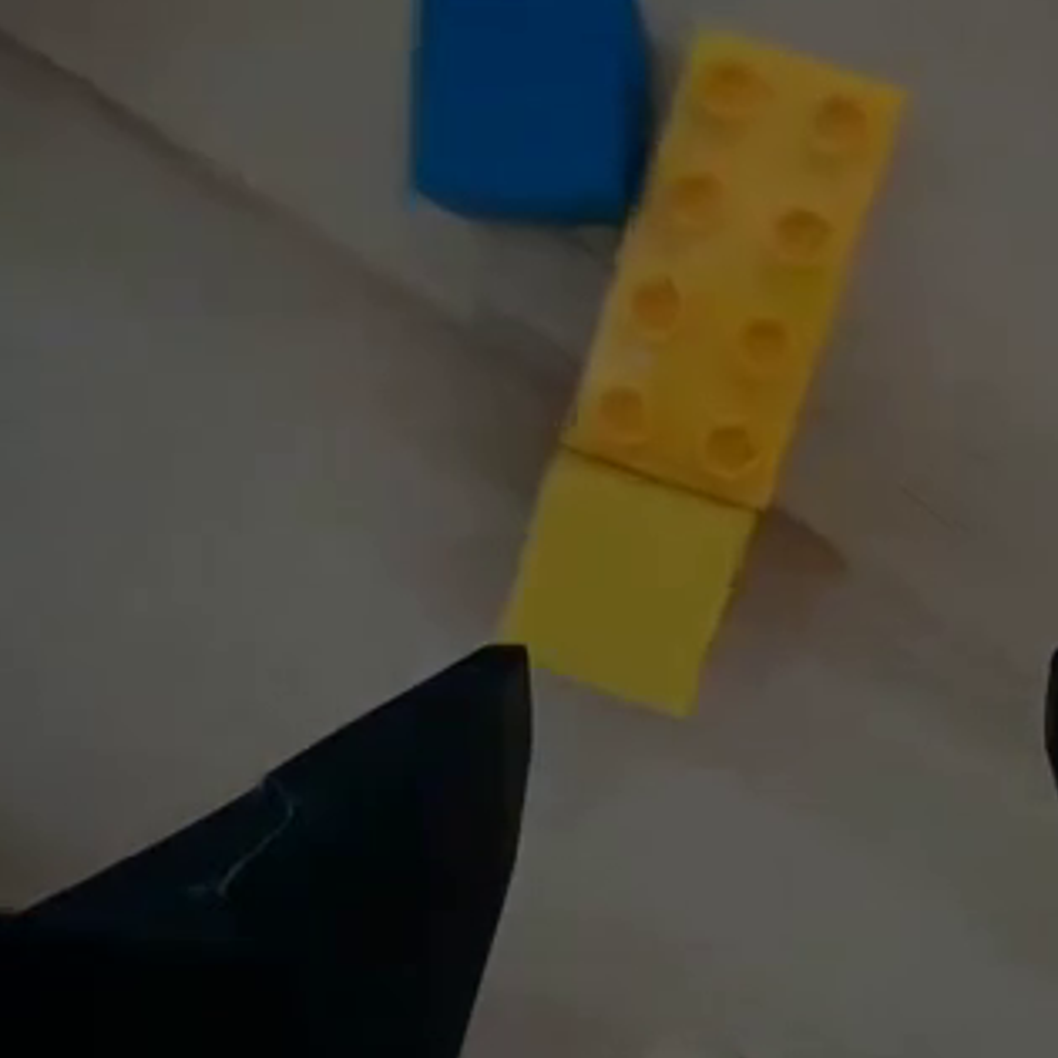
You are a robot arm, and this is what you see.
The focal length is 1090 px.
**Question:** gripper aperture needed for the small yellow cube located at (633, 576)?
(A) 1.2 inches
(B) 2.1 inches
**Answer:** A

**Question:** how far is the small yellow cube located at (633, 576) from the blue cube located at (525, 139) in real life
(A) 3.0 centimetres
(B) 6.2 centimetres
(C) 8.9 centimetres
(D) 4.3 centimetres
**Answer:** B

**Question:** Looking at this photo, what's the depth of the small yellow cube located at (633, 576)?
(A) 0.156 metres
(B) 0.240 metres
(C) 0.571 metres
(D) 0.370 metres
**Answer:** A

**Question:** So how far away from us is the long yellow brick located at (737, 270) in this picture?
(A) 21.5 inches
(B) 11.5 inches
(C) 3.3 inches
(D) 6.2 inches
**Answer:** D

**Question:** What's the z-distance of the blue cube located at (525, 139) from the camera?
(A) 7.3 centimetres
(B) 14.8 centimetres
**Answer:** B

